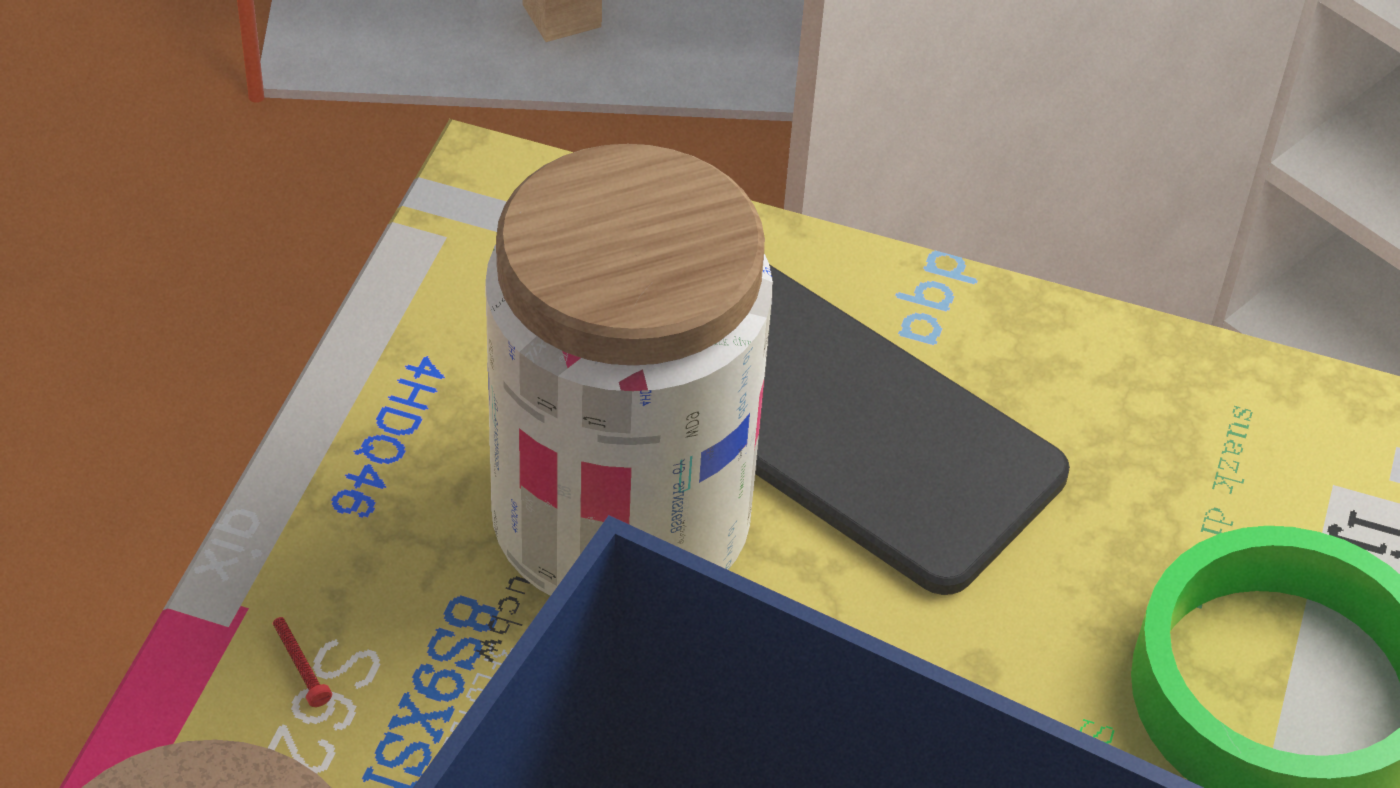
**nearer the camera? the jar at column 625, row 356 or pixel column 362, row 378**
The jar at column 625, row 356

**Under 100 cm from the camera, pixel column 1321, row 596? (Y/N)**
Y

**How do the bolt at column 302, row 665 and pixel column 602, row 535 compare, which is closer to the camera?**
Pixel column 602, row 535

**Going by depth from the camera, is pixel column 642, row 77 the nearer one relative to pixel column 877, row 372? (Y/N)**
N

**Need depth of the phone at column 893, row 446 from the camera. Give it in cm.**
~84.5 cm

